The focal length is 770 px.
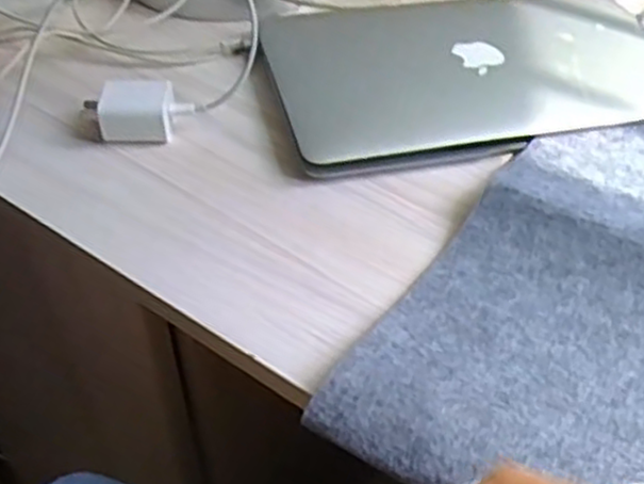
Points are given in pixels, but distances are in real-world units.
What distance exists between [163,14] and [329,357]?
1.193ft

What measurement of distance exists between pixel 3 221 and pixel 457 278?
0.30 m

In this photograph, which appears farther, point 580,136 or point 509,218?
point 580,136

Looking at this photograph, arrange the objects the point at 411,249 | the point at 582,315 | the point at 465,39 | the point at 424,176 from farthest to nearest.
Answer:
the point at 465,39 > the point at 424,176 > the point at 411,249 > the point at 582,315

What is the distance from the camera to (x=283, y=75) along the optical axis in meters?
0.56

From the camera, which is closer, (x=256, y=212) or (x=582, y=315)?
(x=582, y=315)

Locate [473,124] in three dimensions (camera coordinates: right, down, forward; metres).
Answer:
(0.103, -0.078, 0.531)

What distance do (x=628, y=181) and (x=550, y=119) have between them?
74 millimetres

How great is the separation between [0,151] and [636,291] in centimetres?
40.2

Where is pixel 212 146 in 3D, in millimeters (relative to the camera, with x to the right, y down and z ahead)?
(-74, -62, 536)

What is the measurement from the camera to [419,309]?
40.8 cm

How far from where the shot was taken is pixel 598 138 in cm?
52.1

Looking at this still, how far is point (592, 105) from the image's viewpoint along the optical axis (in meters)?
0.54

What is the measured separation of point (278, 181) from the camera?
50.0cm

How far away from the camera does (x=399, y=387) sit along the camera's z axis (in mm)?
358

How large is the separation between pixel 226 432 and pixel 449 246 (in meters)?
0.26

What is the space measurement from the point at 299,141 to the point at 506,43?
191mm

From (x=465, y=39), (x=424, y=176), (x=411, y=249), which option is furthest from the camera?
(x=465, y=39)

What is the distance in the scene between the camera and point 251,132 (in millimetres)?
539

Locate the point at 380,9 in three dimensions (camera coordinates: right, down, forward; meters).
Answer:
(0.049, -0.188, 0.658)

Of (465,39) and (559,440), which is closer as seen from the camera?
(559,440)

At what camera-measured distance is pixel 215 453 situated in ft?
1.98

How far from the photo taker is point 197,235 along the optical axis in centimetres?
47.4
